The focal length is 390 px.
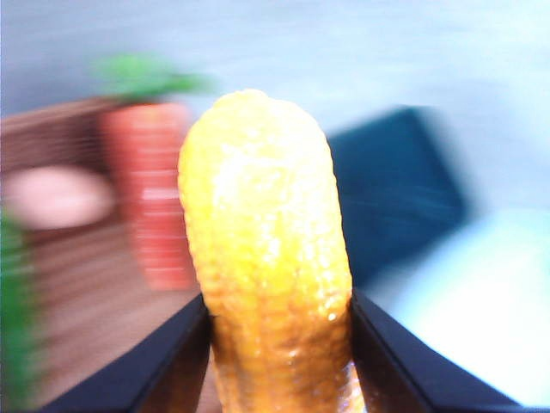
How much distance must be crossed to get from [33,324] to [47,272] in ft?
0.122

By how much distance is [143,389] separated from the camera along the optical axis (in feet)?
0.242

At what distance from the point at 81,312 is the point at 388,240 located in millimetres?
283

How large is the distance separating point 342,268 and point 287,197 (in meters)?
0.026

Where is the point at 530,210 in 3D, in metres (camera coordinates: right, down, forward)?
(0.308, 0.004, 0.486)

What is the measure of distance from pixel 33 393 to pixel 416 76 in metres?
0.494

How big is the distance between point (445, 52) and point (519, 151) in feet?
0.523

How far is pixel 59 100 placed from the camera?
33.6 centimetres

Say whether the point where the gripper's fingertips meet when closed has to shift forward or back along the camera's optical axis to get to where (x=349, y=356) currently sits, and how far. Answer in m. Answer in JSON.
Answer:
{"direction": "back", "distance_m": 0.018}

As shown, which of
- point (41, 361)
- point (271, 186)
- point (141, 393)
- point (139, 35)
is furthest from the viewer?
point (139, 35)

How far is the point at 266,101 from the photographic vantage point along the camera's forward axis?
0.343 ft

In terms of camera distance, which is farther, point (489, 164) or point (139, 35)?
point (489, 164)

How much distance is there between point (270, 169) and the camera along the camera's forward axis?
0.093 metres

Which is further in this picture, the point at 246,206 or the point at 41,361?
the point at 41,361

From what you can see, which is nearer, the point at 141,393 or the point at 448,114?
the point at 141,393

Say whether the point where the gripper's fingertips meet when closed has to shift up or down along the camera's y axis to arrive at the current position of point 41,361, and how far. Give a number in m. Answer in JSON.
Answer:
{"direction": "down", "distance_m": 0.076}

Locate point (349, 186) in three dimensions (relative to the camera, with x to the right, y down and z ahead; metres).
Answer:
(0.070, -0.021, 0.404)

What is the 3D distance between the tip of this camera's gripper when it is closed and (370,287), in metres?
0.273

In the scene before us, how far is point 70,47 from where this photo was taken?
0.353m

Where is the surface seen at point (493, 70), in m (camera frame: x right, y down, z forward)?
(0.289, -0.185, 0.534)

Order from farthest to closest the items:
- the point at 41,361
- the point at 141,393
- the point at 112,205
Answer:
the point at 112,205 → the point at 41,361 → the point at 141,393

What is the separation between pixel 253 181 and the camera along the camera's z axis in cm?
9.3

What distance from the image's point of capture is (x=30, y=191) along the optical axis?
0.264 metres

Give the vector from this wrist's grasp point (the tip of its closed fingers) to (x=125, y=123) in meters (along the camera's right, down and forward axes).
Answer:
(-0.110, -0.088, 0.151)

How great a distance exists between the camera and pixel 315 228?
3.80 inches

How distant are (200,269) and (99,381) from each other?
1.41 inches

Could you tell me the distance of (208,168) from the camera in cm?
9.5
